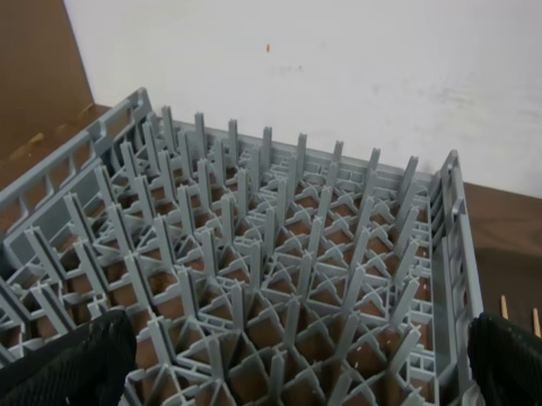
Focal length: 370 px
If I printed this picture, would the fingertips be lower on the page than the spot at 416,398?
no

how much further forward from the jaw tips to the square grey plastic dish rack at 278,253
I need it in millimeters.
311 millimeters

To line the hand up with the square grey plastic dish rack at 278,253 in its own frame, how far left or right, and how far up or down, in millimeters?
left: 24 millimeters, down: 183 millimeters

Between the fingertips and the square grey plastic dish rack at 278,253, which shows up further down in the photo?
the fingertips

